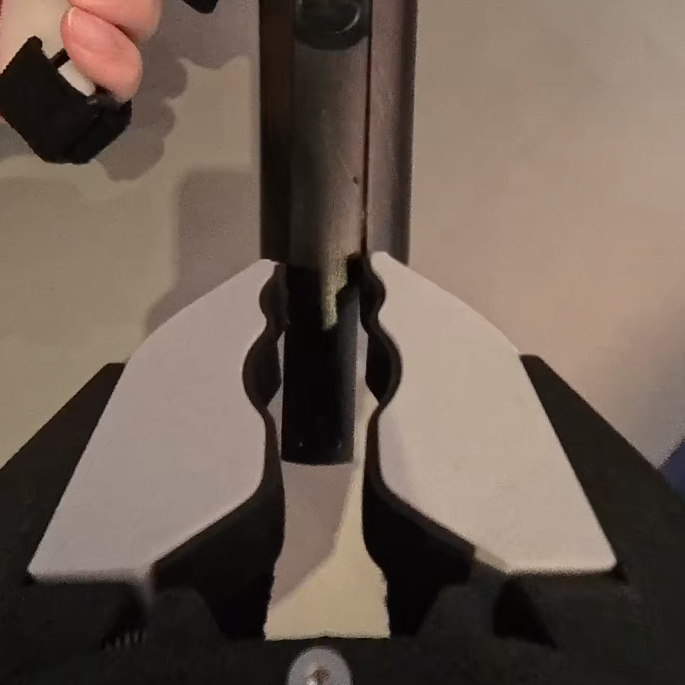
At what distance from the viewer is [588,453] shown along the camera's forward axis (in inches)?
3.18

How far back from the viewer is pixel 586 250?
28.2 cm

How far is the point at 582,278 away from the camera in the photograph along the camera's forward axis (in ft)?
0.925

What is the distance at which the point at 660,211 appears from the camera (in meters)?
0.289

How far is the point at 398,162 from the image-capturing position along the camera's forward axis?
5.57 inches

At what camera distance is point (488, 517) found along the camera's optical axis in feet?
0.237

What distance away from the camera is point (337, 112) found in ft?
0.437

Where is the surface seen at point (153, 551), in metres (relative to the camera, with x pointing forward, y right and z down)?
(0.067, -0.023, 0.024)

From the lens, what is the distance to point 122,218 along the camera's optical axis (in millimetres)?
246

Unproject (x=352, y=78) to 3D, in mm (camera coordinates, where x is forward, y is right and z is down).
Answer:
(132, 2, -66)

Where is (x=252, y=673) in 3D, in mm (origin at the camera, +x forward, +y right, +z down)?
(53, -8, 30)

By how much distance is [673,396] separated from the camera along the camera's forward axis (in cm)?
28.9
